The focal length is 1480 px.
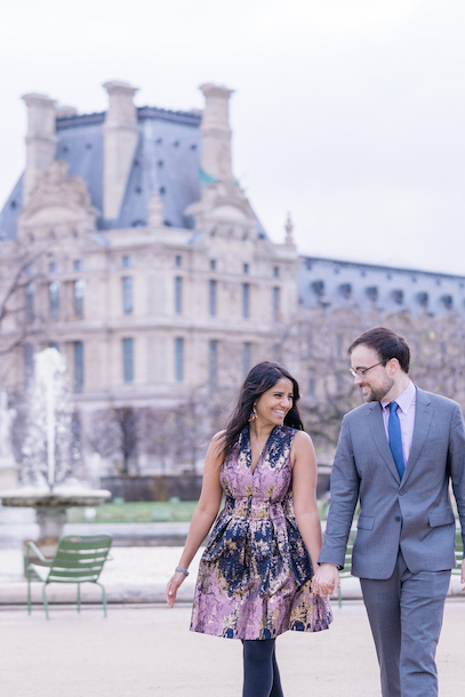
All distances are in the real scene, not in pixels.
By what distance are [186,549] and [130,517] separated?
3051 centimetres

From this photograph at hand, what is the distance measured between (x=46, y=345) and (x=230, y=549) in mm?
71321

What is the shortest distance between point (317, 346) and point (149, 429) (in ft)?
99.2

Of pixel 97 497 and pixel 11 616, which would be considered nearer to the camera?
pixel 11 616

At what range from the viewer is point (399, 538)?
6.30 meters

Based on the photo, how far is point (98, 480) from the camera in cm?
5387

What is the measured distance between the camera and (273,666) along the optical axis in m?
6.63

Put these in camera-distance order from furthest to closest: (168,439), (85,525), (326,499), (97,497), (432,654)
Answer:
(168,439)
(326,499)
(85,525)
(97,497)
(432,654)

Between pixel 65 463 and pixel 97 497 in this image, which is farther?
pixel 65 463

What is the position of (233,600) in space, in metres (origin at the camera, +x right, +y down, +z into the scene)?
(0.00, 1.09, 6.39)

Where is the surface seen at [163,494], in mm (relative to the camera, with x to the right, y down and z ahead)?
(-2274, 4832, 49085)

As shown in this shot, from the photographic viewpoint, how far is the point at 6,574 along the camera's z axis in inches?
755

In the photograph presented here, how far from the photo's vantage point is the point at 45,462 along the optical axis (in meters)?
65.2

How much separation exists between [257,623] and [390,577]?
1.96ft

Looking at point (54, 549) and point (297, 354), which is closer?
point (54, 549)

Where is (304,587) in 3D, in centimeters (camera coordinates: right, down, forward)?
(32, 105, 646)

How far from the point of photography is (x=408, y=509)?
630 cm

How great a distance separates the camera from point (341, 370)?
43864 millimetres

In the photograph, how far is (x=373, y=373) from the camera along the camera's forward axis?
648 cm

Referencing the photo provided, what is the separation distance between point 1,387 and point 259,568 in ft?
217

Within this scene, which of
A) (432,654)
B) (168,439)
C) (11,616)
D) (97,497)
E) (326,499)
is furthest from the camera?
(168,439)

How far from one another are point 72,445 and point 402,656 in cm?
7103

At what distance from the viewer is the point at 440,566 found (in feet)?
20.5
